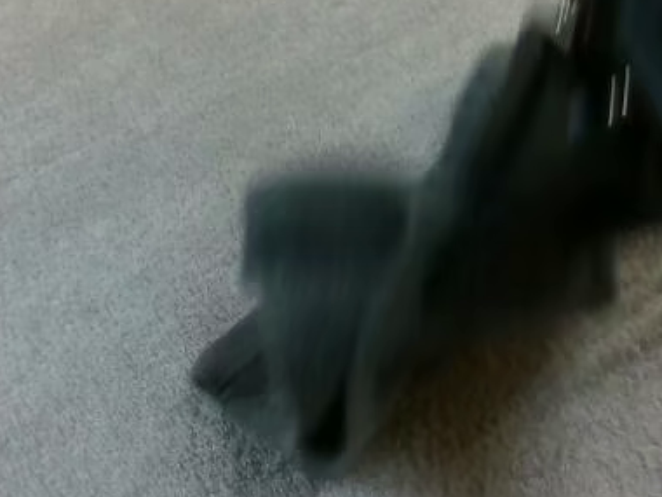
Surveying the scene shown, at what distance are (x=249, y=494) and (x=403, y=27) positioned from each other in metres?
0.233

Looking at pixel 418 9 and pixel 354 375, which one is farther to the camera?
pixel 418 9

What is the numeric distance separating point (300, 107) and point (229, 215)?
64mm

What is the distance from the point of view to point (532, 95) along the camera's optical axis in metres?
0.268

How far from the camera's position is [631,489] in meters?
0.330

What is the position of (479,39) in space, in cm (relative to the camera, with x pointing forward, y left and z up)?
(47.2, -6.6, 9.3)

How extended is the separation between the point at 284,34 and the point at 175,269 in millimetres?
133

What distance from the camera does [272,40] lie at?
0.463 metres

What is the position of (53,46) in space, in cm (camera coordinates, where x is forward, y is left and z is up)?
(45.6, 11.4, 8.3)

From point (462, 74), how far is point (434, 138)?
1.61 inches

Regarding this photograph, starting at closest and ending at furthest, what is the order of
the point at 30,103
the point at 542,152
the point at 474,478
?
the point at 542,152 → the point at 474,478 → the point at 30,103

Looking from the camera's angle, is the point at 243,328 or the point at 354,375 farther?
the point at 243,328

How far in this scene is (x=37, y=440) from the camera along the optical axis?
34.5 cm

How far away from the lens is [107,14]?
1.536 feet

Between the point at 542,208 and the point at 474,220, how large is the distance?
0.058 feet

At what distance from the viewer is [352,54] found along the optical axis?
1.512 feet

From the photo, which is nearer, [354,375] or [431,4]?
[354,375]

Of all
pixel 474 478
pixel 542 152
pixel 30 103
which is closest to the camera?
pixel 542 152

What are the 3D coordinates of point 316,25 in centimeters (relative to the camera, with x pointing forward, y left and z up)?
(47.0, 0.6, 9.8)

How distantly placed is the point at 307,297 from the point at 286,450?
65 mm

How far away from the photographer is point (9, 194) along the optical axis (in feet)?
1.335

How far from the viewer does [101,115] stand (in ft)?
1.420

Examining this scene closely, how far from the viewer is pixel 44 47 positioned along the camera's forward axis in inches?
17.90
